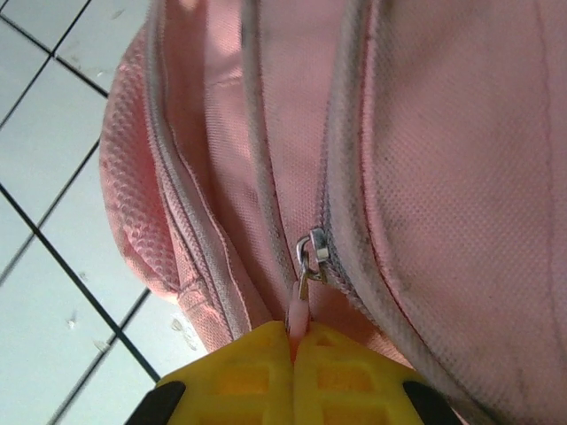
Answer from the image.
Which is nearest the camera out of the spot at 29,377 and the spot at 163,366? the spot at 163,366
Which is nearest the camera out of the spot at 31,145 and the spot at 44,282? the spot at 44,282
Which is nearest the camera out of the spot at 267,367 and the spot at 285,226? the spot at 267,367
I'd like the distance from the camera to the spot at 166,58. 11.6 centimetres
Roughly how far is the spot at 31,145 from the spot at 285,226 in the actual scene? 24.3 centimetres
